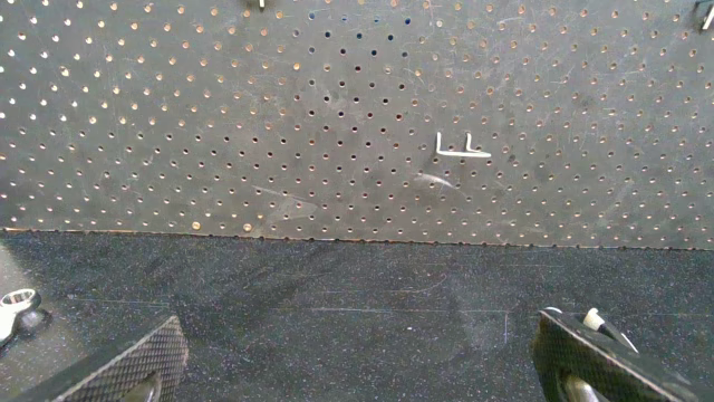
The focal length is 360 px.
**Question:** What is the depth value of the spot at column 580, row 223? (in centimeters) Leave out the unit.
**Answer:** 37.5

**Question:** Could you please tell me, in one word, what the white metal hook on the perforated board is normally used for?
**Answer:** Hanging

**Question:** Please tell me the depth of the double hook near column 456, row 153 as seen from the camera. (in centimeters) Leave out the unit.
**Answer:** 33.8

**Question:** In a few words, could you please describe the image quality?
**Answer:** Somewhat grainy and soft

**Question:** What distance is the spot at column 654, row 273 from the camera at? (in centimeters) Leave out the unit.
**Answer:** 35.6

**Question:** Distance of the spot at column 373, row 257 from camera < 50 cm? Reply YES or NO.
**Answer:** YES

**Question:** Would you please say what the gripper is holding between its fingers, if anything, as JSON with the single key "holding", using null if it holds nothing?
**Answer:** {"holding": null}

